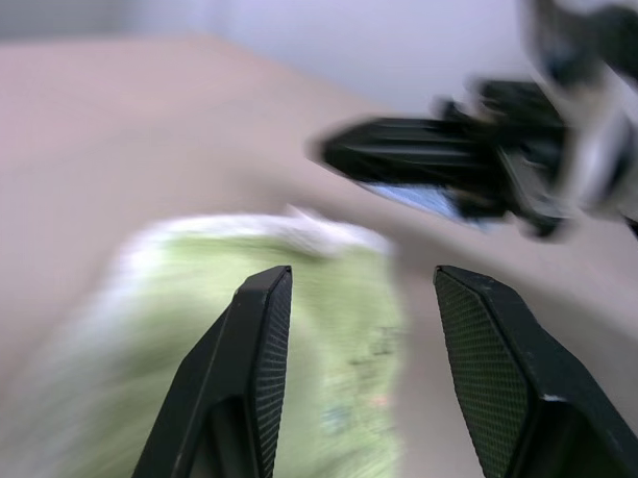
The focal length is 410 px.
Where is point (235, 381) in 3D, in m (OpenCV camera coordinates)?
(-0.013, 0.022, 0.062)

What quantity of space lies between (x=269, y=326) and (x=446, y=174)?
0.437 feet

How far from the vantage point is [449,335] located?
3.70 inches

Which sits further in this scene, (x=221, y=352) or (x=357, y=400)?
(x=357, y=400)

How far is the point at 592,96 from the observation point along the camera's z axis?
0.508 ft

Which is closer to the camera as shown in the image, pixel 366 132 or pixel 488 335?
pixel 488 335

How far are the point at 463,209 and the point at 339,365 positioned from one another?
0.095 m

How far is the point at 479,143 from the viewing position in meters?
0.178

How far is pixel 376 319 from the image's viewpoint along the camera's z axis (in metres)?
0.232

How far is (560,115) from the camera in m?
0.167

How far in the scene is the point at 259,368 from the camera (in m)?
0.065

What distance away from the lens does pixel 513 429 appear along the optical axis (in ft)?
0.204

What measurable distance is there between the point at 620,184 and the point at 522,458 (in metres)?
0.151

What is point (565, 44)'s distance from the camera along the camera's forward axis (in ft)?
0.493

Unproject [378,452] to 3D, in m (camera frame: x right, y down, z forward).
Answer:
(0.025, 0.089, 0.169)

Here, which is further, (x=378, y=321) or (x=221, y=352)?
(x=378, y=321)

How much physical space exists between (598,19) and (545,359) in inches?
5.58
